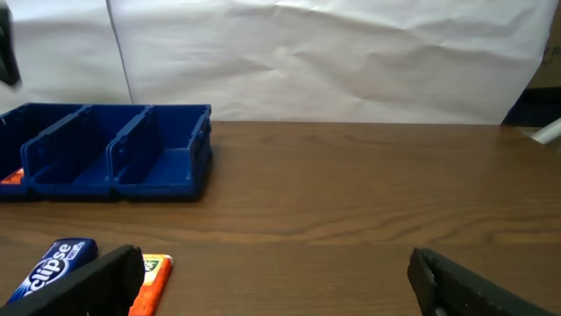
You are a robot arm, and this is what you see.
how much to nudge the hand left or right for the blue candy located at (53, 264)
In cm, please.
Relative to the jaws, the side-to-side position of the blue candy located at (53, 264) is 20.9 cm to the left.
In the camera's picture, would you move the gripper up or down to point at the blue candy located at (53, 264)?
In the camera picture, the vertical way to aim at the blue candy located at (53, 264) is down.
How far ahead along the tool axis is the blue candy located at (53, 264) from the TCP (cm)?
The forward offset of the blue candy located at (53, 264) from the gripper's fingertips along the gripper's axis is 10.7 cm.
